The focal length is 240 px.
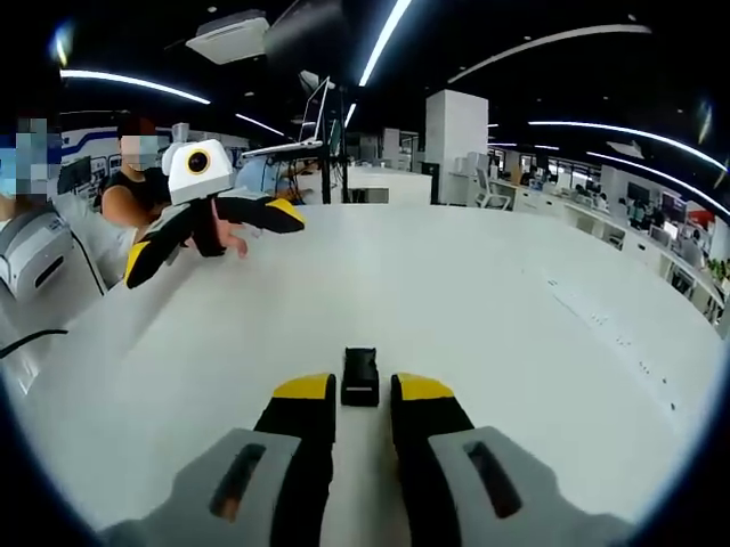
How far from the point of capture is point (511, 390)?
12.7 centimetres

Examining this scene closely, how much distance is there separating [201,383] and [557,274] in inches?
18.23

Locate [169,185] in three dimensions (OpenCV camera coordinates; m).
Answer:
(-0.205, -0.091, 0.179)

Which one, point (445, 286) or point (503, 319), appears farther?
point (445, 286)

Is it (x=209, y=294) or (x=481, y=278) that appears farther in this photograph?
(x=481, y=278)

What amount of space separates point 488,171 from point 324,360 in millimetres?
4085

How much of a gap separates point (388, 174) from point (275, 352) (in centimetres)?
199.0

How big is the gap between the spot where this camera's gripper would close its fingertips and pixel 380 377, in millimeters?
21

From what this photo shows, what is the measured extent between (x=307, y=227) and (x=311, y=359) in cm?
33.9

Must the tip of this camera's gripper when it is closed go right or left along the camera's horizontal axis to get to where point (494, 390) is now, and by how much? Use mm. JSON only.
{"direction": "right", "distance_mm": 76}

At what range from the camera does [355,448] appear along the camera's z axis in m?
0.100

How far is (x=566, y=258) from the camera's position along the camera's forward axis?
37.3 centimetres

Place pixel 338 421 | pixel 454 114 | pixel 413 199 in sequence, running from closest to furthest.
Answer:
1. pixel 338 421
2. pixel 413 199
3. pixel 454 114

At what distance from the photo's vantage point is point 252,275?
10.60 inches

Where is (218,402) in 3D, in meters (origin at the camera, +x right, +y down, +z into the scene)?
(-0.091, 0.082, 0.113)

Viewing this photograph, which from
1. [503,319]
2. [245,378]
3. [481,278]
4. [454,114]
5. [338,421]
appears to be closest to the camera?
[338,421]

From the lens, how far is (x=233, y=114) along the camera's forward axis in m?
4.195

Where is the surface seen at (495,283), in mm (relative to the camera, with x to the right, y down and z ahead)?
(163, 14, 267)

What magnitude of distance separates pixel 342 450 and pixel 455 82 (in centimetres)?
518.4

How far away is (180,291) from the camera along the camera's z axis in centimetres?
22.4

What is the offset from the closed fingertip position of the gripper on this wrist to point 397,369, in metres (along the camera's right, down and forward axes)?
(0.011, 0.011, 0.024)

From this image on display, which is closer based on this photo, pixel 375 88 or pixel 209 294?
pixel 209 294

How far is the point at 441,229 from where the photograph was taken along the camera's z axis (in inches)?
18.63

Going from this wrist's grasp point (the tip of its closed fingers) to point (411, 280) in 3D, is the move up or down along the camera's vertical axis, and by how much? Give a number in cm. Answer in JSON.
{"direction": "up", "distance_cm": 4.5}

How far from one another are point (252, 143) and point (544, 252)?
6455mm

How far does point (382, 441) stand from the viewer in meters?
0.104

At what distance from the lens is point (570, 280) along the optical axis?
27.7cm
